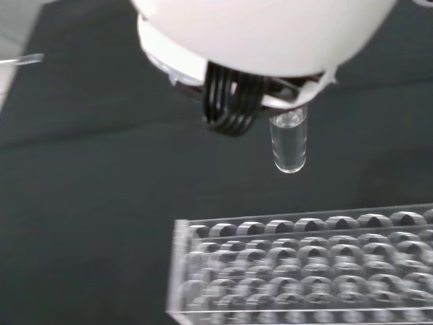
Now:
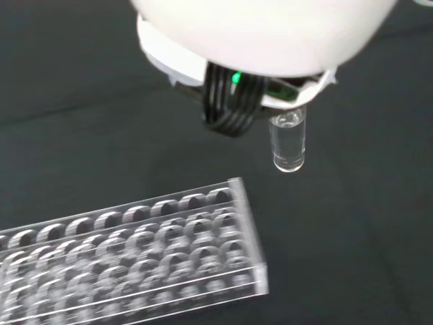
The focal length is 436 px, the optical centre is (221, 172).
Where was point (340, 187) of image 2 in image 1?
out of view
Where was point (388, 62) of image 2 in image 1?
out of view
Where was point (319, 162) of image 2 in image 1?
out of view
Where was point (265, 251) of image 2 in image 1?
out of view
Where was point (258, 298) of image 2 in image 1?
out of view
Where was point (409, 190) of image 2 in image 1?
out of view
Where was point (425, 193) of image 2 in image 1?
out of view
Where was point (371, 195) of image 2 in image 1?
out of view
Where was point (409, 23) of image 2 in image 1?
out of view
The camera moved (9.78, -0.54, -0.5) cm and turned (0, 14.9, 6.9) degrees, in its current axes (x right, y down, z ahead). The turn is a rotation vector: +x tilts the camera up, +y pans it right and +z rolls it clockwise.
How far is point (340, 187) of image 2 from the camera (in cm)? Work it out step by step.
In image 1: out of view, so can't triangulate
Depth by eye: about 44.0 cm
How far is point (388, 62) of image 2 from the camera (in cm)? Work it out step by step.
In image 1: out of view, so can't triangulate
Depth by eye: about 52.6 cm
